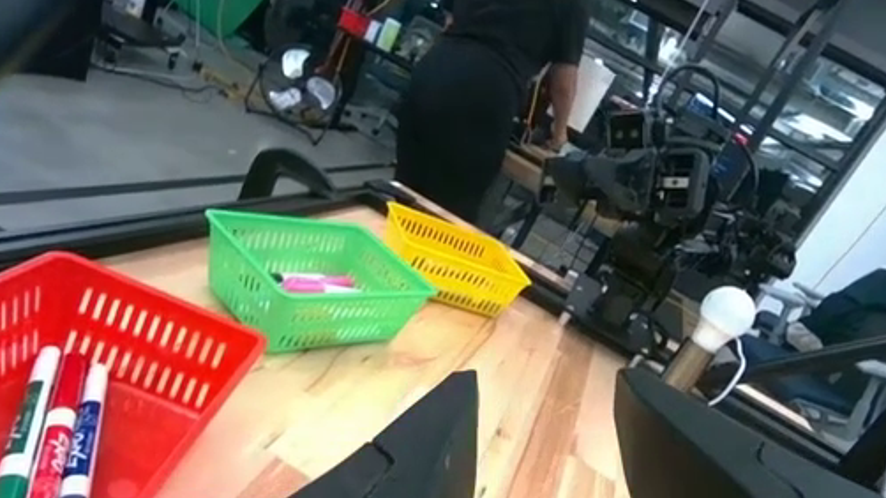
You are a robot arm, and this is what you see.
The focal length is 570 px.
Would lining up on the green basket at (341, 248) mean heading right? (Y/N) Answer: N.
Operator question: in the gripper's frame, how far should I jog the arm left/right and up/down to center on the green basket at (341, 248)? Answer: Left by 6.1 inches and down by 3.1 inches.
